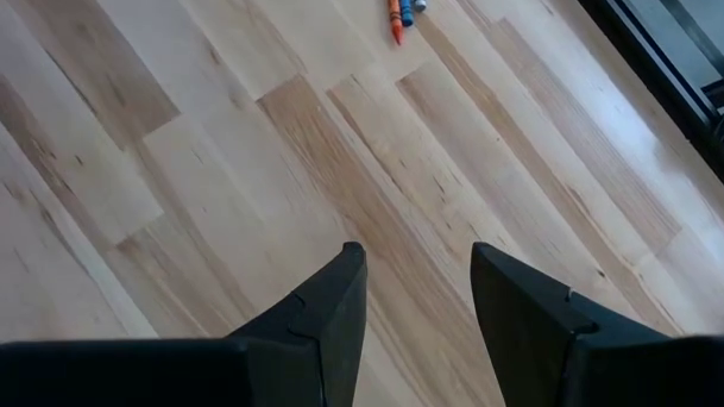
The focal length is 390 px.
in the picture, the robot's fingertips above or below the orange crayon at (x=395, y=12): below
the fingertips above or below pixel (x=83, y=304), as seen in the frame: above
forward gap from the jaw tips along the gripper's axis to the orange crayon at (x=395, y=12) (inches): 8.8
